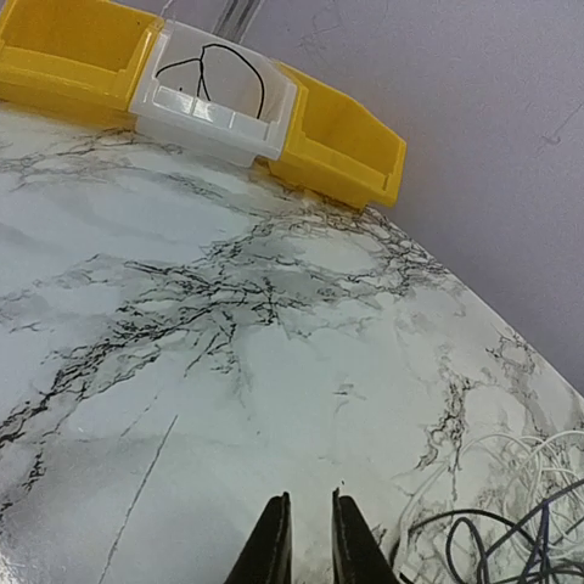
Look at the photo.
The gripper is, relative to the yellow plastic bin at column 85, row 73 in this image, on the right.
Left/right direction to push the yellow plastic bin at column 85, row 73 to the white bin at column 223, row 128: right.
